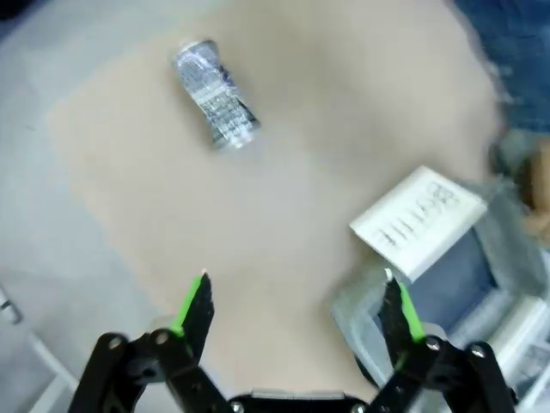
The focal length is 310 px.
How far does pixel (136,87) lie from the point of view of this shot? -> approx. 302 mm
Is pixel (25,89) less than 100 mm out from the lens? Write 1 for yes and 0 for no. -> 0
So how far away from us is pixel (194,77) in this picture? -> approx. 275 mm
distance from camera to pixel (381,220)? -> approx. 338 mm
